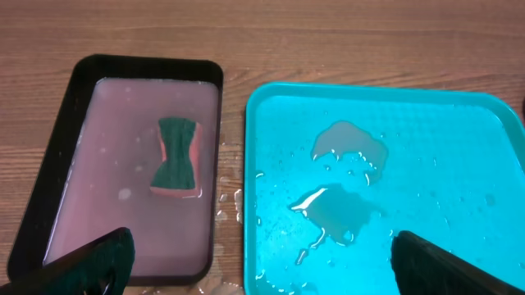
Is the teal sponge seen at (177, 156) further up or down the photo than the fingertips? The teal sponge seen at (177, 156) is further up in the photo.
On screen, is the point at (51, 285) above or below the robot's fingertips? The point at (51, 285) appears below the robot's fingertips in the image.
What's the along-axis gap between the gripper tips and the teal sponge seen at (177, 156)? About 199 mm along the axis.
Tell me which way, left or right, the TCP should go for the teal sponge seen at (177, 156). Left, that's it.
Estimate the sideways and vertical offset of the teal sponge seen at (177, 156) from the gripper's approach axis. Shift 97 mm to the left and 70 mm down.
